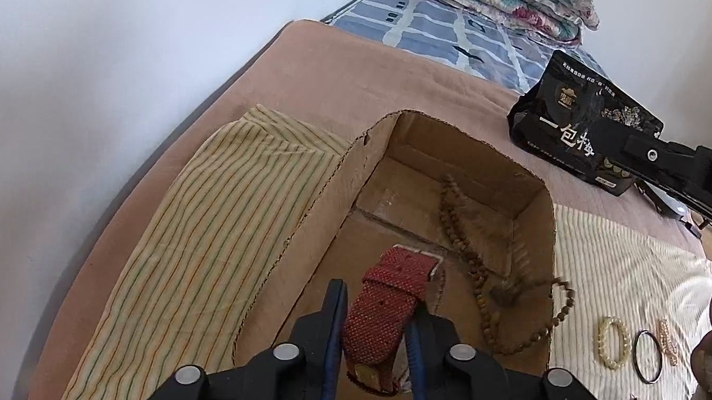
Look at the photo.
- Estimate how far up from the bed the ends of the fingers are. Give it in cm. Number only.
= 9.8
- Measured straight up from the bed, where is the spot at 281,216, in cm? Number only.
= 0.0
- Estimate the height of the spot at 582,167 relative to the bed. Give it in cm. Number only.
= 1.9
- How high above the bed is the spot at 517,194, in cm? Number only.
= 3.5
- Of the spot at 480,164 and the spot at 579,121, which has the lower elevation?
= spot at 480,164
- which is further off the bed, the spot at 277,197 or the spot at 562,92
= spot at 562,92
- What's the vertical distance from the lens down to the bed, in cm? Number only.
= 21.8
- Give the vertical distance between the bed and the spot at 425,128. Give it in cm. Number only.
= 5.2
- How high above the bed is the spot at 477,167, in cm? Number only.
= 3.9
